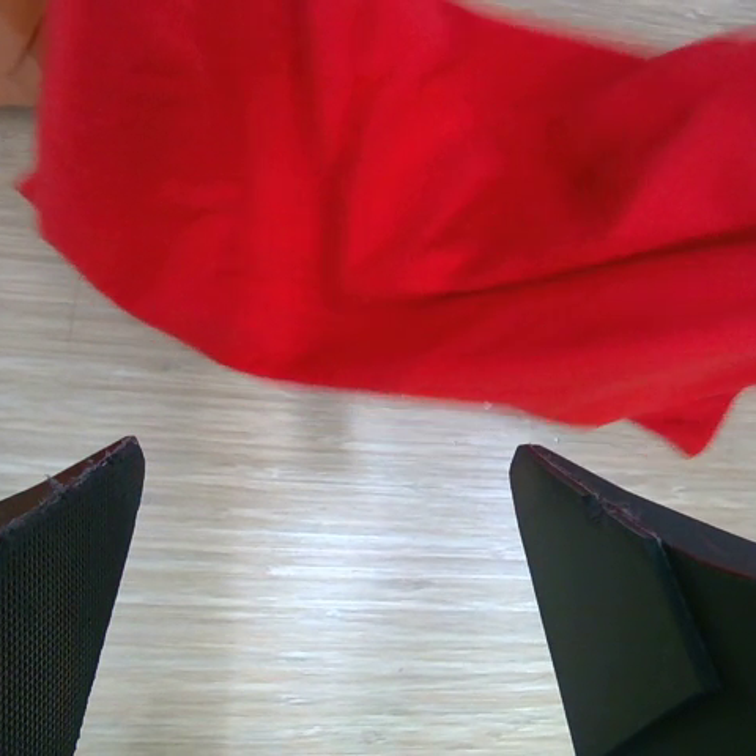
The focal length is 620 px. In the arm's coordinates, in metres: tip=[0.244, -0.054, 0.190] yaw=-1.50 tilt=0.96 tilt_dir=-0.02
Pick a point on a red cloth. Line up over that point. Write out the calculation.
Red cloth: at (416, 197)
Where the gripper would land: (293, 441)
Error right in the image ~ 0.062 m
Error up in the image ~ 0.125 m
Image right, in the arm's axes = (cos(yaw), sin(yaw)) = (cos(-1.50), sin(-1.50)) = (0.071, -0.997)
Image up, in the arm's axes = (-sin(yaw), cos(yaw)) = (0.997, 0.071)
Move = error right * image right + error up * image up = 0.062 * (0.071, -0.997) + 0.125 * (0.997, 0.071) = (0.129, -0.053) m
New position = tip + move = (0.244, -0.054) + (0.129, -0.053) = (0.373, -0.107) m
Length of the move = sqrt(0.129**2 + (-0.053)**2) = 0.139 m
Already lined up (within 0.02 m)? 0.139 >= 0.02, so no
